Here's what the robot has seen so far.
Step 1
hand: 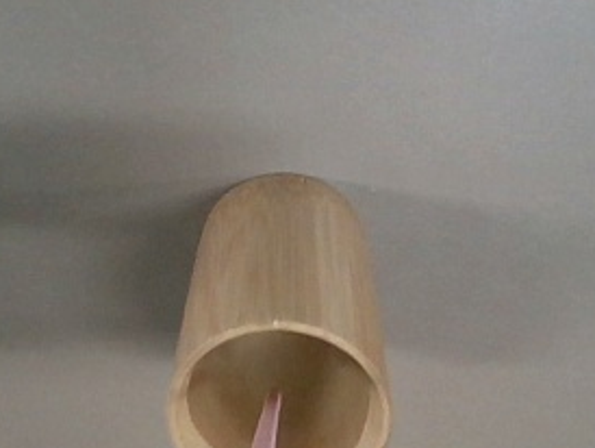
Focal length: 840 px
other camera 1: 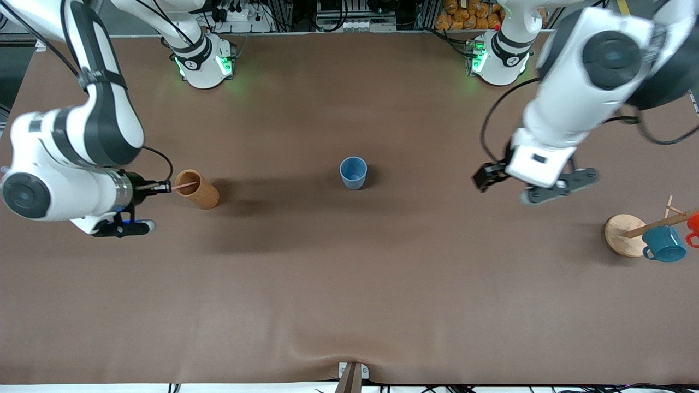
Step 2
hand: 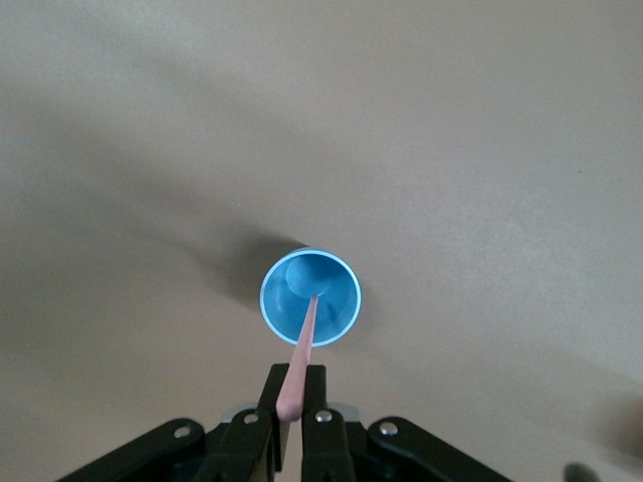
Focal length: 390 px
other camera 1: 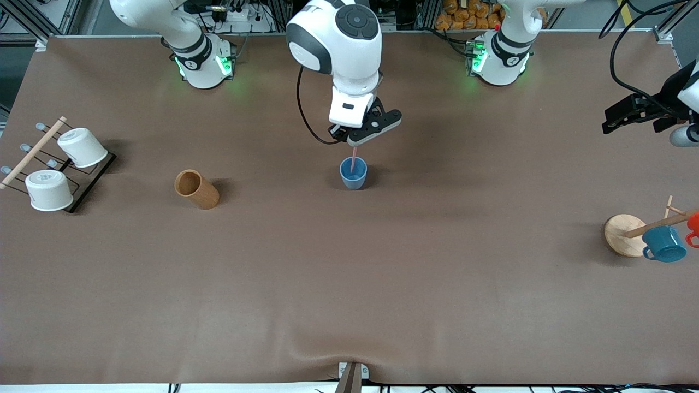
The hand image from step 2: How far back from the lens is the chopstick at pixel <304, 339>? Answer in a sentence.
Its depth is about 19.5 cm.
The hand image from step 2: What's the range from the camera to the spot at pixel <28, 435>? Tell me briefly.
About 40.9 cm.
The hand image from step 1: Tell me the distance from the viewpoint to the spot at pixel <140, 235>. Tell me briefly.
Approximately 39.7 cm.
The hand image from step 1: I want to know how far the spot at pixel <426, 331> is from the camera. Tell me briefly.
42.0 cm from the camera.
